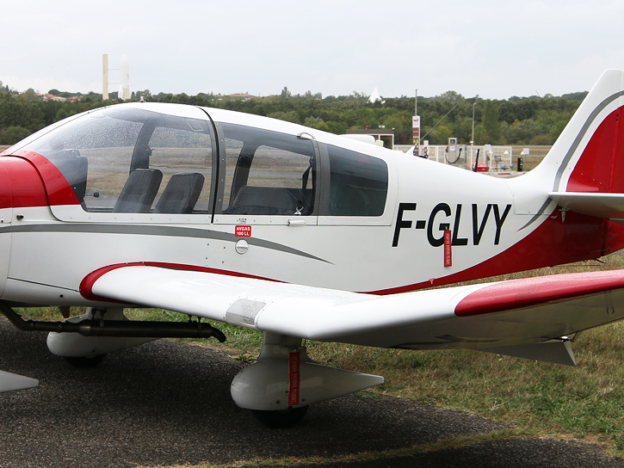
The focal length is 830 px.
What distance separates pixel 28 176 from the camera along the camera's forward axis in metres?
5.21

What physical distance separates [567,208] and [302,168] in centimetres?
273

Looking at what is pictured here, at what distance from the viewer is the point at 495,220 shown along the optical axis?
23.1 feet

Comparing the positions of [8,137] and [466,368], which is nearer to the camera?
[466,368]

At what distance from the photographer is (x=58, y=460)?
4.52 m

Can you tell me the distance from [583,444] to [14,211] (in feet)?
12.5

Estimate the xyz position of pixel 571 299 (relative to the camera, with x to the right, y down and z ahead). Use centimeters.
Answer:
(102, 26, 334)

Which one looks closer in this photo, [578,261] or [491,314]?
[491,314]

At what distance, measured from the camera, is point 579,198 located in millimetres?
7360

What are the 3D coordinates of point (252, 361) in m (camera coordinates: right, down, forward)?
(-0.51, 1.10, 7.07)

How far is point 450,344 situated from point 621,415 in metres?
2.14

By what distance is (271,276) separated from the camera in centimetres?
587

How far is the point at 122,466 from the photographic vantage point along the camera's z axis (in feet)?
14.7

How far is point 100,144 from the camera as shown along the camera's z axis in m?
5.55

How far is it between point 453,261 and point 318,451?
2449 mm

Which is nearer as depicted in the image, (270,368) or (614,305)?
(614,305)

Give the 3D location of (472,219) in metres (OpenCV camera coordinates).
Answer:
(1.30, -0.11, 6.89)

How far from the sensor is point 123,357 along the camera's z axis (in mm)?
7142

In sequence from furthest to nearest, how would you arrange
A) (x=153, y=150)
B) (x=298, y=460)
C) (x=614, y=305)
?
1. (x=153, y=150)
2. (x=298, y=460)
3. (x=614, y=305)

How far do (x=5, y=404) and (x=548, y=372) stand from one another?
4.17 meters

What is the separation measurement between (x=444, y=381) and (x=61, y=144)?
3.38 metres

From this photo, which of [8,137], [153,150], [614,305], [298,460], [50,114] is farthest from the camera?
[8,137]

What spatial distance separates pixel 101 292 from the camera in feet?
16.9
